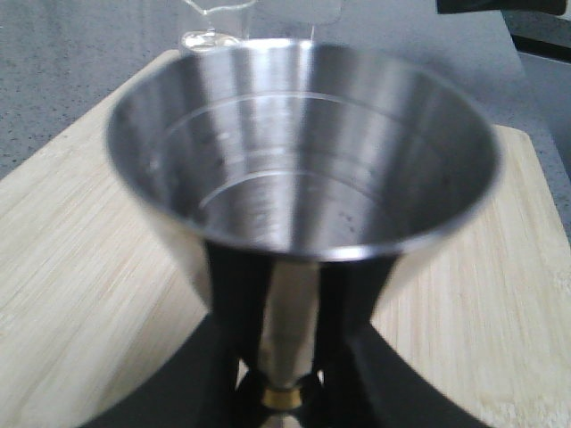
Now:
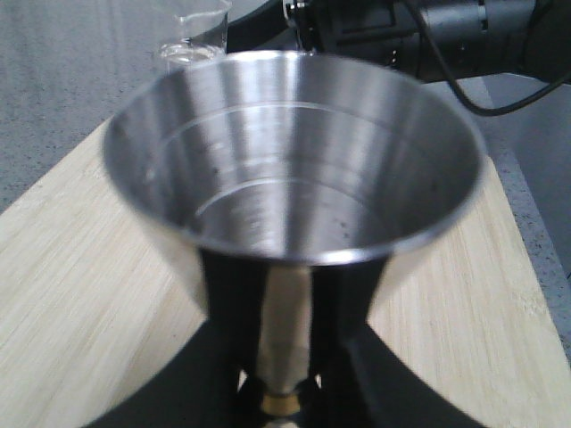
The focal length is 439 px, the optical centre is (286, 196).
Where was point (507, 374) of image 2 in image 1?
[540, 352]
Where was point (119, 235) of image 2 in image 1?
hidden
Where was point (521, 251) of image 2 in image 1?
[558, 229]
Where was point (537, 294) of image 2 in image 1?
out of view
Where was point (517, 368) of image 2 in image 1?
[552, 346]
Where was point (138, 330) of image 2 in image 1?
[160, 281]
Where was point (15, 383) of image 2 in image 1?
[34, 324]
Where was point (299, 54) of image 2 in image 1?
moved
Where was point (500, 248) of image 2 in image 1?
[537, 225]
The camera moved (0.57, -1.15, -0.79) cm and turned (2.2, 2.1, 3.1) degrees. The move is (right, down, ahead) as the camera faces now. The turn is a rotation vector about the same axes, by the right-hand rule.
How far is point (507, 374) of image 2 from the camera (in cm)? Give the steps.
In image 1: (540, 352)
Lens distortion: small
Corrected for the turn = (540, 352) rotated by (-2.2, -2.1, -3.1) degrees = (531, 354)
Disparity in x = 531 − 507 = 24 px
Pixels from centre = 531 − 286 = 245 px
Depth = (focal length × move right − pixels from centre × move ahead) / disparity = (439 × 0.57 − 245 × (-0.79)) / 24 = (250.23 − (-193.55)) / 24 = 443.78 / 24 = 18.5 cm
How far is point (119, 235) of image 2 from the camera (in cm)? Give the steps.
In image 1: hidden, so can't triangulate
Estimated depth ≈ 22.3 cm
